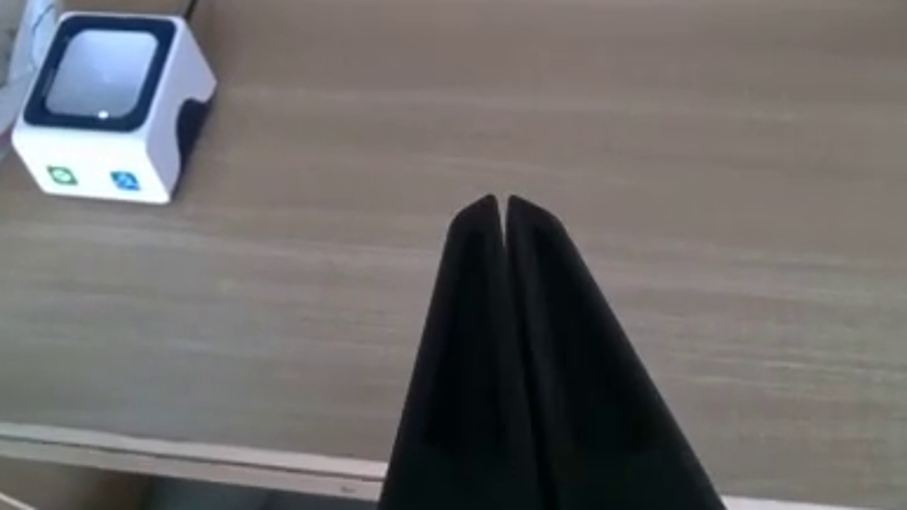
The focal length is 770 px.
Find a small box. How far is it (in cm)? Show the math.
Pixel: (125, 85)
Edge pixels: (82, 195), (151, 15)
Apparent span = √((151 − 82)² + (195 − 15)²) = 193 px
True span ≈ 12.4 cm
Distance from the camera = focal length × true span / apparent span = 770 × 12.4 / 193 = 49.5 cm
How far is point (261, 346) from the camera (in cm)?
43.3
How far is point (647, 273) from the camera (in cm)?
44.5
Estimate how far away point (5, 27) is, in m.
0.557
